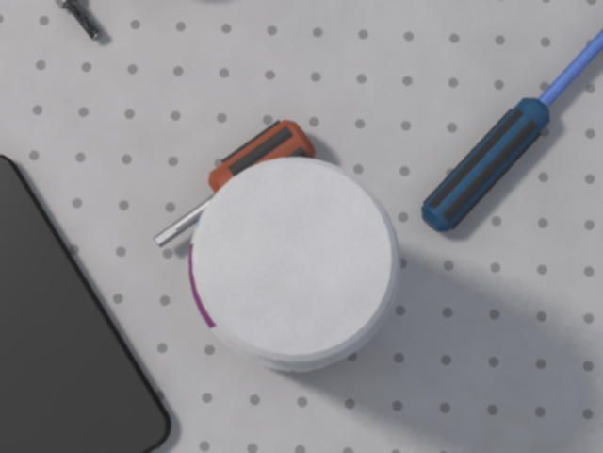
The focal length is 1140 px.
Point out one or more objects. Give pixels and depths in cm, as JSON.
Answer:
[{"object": "jar", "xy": [294, 264], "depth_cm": 35.4}]

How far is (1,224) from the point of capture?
0.49m

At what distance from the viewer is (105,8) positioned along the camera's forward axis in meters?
0.51

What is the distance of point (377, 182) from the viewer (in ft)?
1.63

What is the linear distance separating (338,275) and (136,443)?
0.16m

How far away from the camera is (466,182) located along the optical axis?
1.580 feet

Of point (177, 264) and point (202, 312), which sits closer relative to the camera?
point (202, 312)

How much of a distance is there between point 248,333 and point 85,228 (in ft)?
0.54

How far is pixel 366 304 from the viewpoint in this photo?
35.3cm

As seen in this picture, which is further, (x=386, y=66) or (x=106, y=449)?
(x=386, y=66)

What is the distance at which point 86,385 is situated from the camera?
47.8 centimetres

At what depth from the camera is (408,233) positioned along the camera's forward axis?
0.49 meters

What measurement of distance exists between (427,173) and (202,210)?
100 mm

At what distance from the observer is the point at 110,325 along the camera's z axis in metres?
0.48

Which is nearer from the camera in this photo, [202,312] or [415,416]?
[202,312]

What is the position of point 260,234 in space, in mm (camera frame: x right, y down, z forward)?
(-13, 3, 356)

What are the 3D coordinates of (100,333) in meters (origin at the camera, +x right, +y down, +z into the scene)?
(-0.085, 0.045, 0.480)
